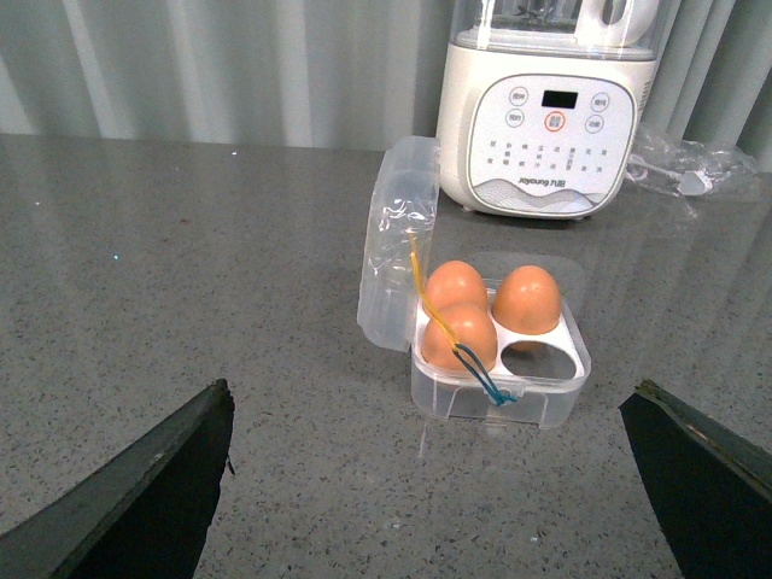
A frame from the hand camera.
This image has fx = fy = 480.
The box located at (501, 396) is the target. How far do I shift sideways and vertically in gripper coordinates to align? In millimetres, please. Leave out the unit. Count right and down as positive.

52, 101

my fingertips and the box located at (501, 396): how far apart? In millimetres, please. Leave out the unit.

161

